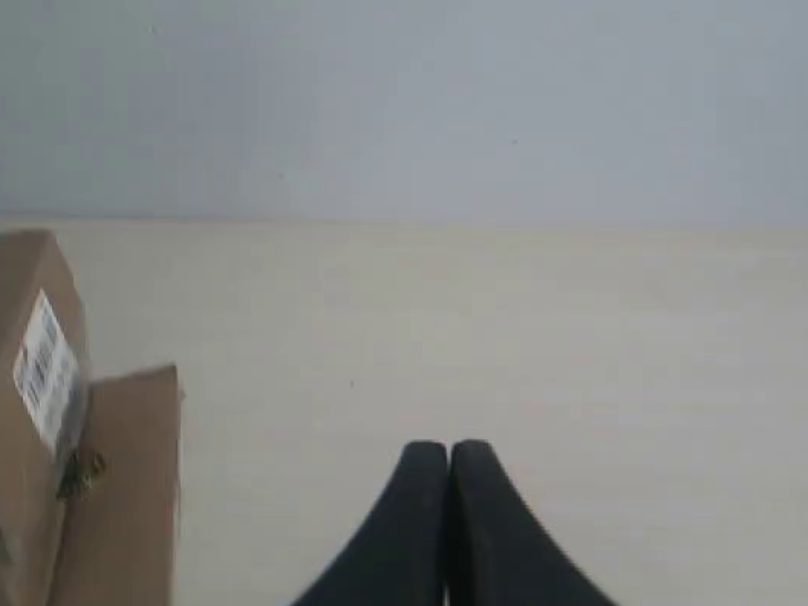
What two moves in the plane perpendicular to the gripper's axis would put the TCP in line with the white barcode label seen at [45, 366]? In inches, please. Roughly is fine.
It's 7 in to the left and 3 in down in the gripper's frame.
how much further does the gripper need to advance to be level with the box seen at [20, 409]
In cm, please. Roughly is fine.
18 cm forward.
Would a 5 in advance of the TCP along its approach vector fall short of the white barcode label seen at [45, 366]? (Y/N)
Y
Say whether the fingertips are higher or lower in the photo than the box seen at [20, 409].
The fingertips are lower in the photo.
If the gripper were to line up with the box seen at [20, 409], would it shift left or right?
Left, I think.
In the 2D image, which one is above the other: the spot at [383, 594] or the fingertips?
In the 2D image, the fingertips are above the spot at [383, 594].
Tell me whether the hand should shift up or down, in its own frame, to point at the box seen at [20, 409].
For pointing at the box seen at [20, 409], the required vertical shift in the gripper's own frame is down.
